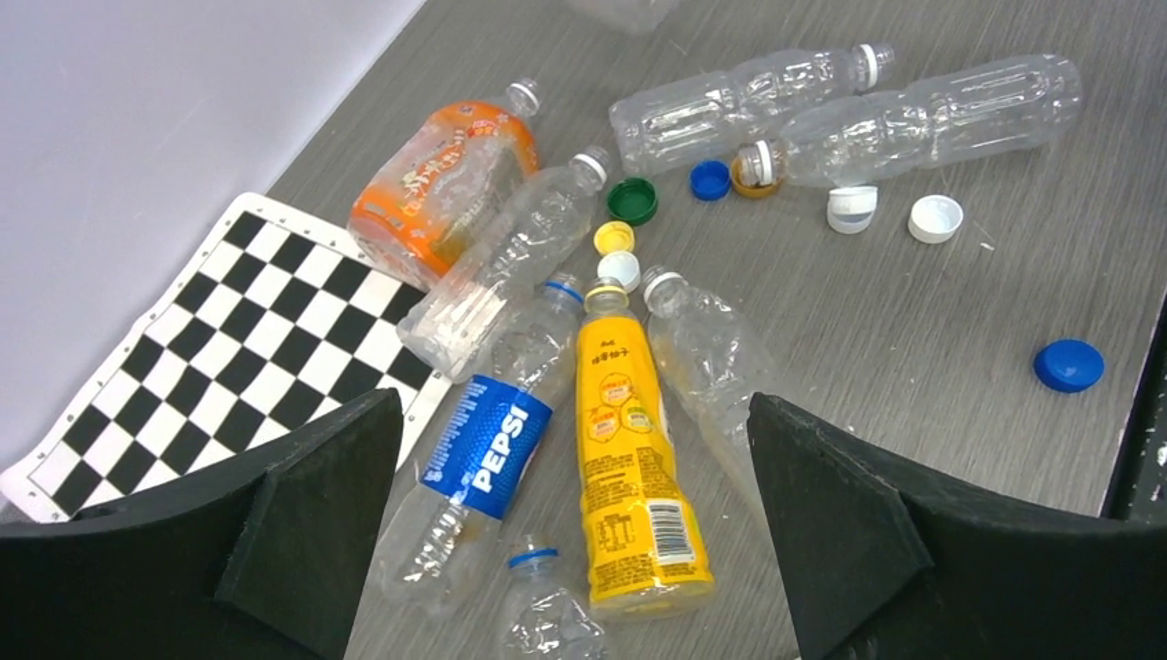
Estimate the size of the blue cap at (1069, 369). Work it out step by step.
Physical size ≈ 3.1 cm
Edge pixels: (1069, 340), (1069, 392)
Size in the image = 392 - 340 = 52 px
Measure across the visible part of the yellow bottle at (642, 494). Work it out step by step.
Physical size ≈ 20.6 cm
Edge pixels: (622, 290), (655, 618)
Size in the image = √((655 - 622)² + (618 - 290)²) = 330 px
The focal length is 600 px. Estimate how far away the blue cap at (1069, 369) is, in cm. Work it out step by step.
Depth = focal length · physical size / size in the image = 600 · 3.1 / 52 = 35.8 cm
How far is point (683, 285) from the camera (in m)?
0.407
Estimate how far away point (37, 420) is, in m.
0.523
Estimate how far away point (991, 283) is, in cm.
38.3
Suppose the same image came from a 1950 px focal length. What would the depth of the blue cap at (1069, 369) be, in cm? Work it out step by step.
Depth = focal length · physical size / size in the image = 1950 · 3.1 / 52 = 116.2 cm
